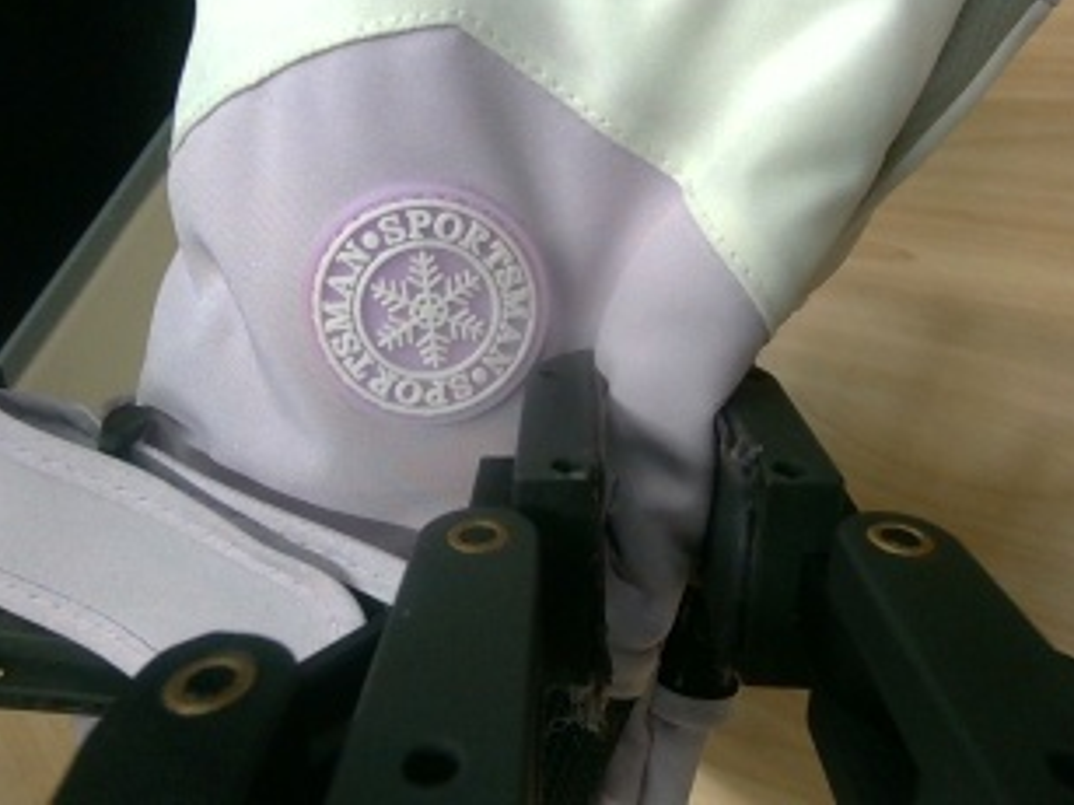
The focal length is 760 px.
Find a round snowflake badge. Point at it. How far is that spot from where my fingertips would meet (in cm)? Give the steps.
Where the fingertips would meet: at (629, 428), depth ≈ 11.2 cm
Round snowflake badge: at (428, 309), depth ≈ 9.0 cm
Ahead = object depth - fingertip depth = 9.0 - 11.2 = -2.2 cm
Right of the fingertips ≈ -2.5 cm
Down from the fingertips ≈ -1.5 cm
Straight-line distance = √(ahead² + right² + down²) = √((-2.2)² + (-2.5)² + (-1.5)²) = 3.7 cm
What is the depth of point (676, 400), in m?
0.09
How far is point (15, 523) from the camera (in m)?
0.12
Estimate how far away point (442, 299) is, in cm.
9.0
